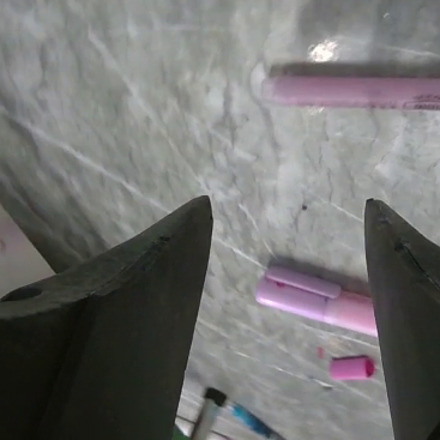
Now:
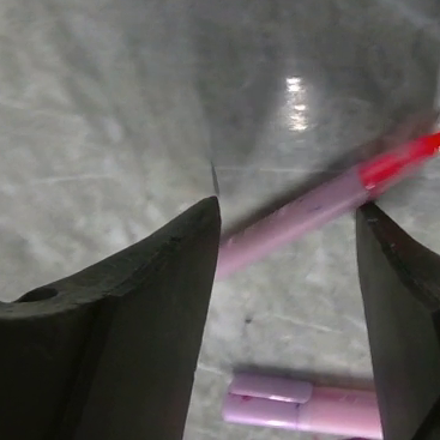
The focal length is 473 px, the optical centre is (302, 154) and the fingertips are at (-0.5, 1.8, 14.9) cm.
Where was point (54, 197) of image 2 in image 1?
[173, 46]
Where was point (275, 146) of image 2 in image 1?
[395, 23]
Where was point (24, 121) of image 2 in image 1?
out of view
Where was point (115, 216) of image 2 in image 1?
[221, 74]
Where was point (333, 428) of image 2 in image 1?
[355, 326]
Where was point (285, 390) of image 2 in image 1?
[317, 286]
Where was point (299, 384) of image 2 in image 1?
[329, 284]
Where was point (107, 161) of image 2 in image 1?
[236, 14]
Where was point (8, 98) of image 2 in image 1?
out of view
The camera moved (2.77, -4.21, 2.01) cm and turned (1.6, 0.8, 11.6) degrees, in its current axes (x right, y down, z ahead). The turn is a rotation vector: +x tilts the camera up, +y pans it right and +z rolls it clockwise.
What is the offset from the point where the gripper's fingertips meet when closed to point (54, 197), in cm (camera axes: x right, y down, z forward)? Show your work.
In image 1: (173, 46)
Lens distortion: small
Without the rotation = (173, 46) rotated by (-1.6, -0.8, -11.6) degrees = (149, 88)
Parallax in y = 88 - 197 = -109 px
Pixels from centre = 88 - 154 = -66 px
Depth = (focal length × move down - pixels from centre × move ahead) / parallax = (473 × (-4.21) - (-66) × 2.01) / (-109) = (-1991.33 - (-132.66)) / (-109) = -1858.67 / (-109) = 17.1 cm
Right of the camera = (x - centre x) × depth / focal length = (54 - 302) × 17.1 / 473 = -9.0 cm
Down from the camera = (y - centre y) × depth / focal length = (197 - 154) × 17.1 / 473 = 1.6 cm
Offset = (right, down, depth) - fingertips = (-9.0, 1.6, 17.1) - (-0.5, 1.8, 14.9) = (-8.5, -0.2, 2.2) cm
Between the fingers? no
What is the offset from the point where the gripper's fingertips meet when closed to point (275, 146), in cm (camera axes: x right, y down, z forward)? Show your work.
In image 1: (395, 23)
Lens distortion: small
Without the rotation = (395, 23) rotated by (-1.6, -0.8, -11.6) degrees = (361, 22)
Parallax in y = 22 - 146 = -124 px
Pixels from centre = 22 - 154 = -132 px
Depth = (focal length × move down - pixels from centre × move ahead) / parallax = (473 × (-4.21) - (-132) × 2.01) / (-124) = (-1991.33 - (-265.32)) / (-124) = -1726.01 / (-124) = 13.9 cm
Right of the camera = (x - centre x) × depth / focal length = (275 - 302) × 13.9 / 473 = -0.8 cm
Down from the camera = (y - centre y) × depth / focal length = (146 - 154) × 13.9 / 473 = -0.2 cm
Offset = (right, down, depth) - fingertips = (-0.8, -0.2, 13.9) - (-0.5, 1.8, 14.9) = (-0.3, -2.0, -1.0) cm
Between the fingers? no
